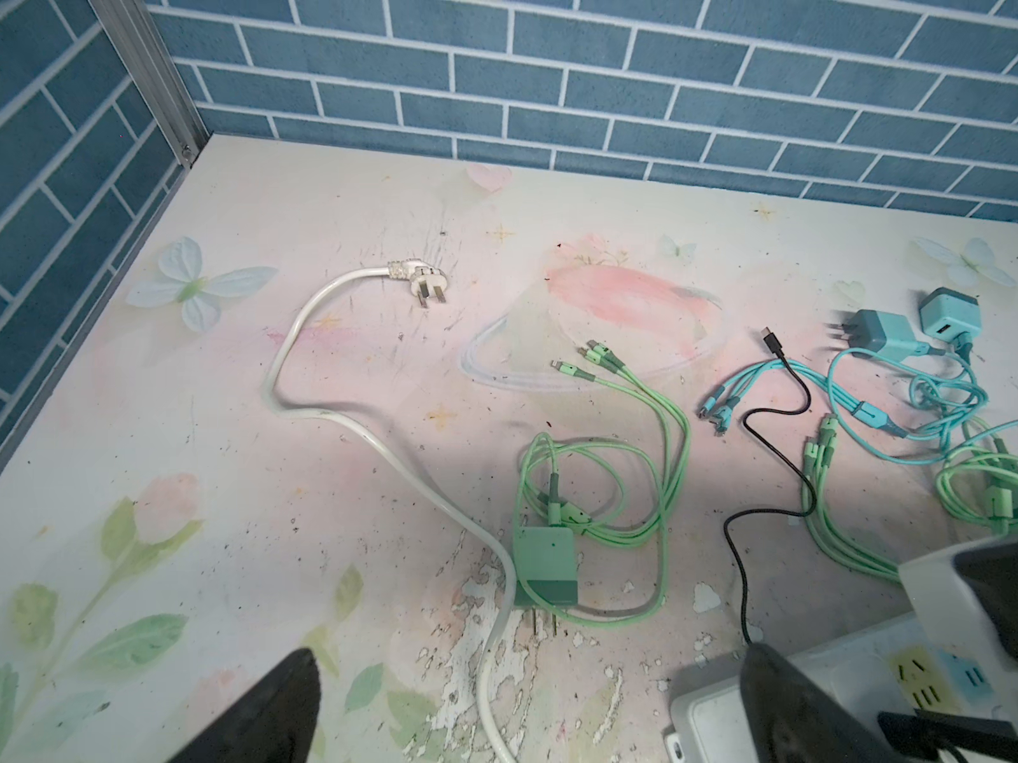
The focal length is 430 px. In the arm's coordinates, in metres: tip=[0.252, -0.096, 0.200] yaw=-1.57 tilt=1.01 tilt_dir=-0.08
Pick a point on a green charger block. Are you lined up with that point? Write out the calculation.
Green charger block: at (544, 547)
Where the gripper would land if lowered straight down: (480, 683)
Error right in the image ≈ 0.036 m
Error up in the image ≈ 0.070 m
Image right, in the arm's axes = (cos(yaw), sin(yaw)) = (cos(-1.57), sin(-1.57)) = (0.001, -1.000)
Image up, in the arm's axes = (-sin(yaw), cos(yaw)) = (1.000, 0.001)
Move = error right * image right + error up * image up = 0.036 * (0.001, -1.000) + 0.070 * (1.000, 0.001) = (0.070, -0.036) m
Target = tip + move = (0.252, -0.096) + (0.070, -0.036) = (0.322, -0.132) m
Length of the move = sqrt(0.070^2 + (-0.036)^2) = 0.079 m
Lined up (within 0.02 m)? 0.079 >= 0.02, so no
